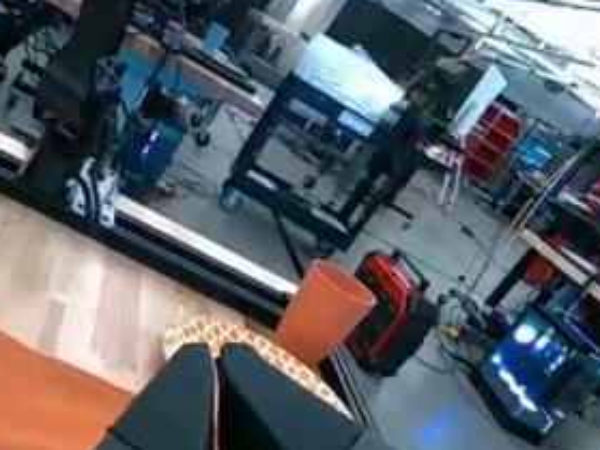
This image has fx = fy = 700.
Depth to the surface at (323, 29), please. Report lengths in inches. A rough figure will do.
Roughly 176 inches from the viewpoint.
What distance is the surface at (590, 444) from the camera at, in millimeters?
Close to 3656 millimeters.
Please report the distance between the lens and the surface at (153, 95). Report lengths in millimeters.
Depth: 2676 millimeters.
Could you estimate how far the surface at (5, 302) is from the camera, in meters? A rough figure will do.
About 0.53 meters.
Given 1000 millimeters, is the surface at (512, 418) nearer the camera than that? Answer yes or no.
No
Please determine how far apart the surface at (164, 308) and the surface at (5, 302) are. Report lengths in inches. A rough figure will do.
roughly 8 inches
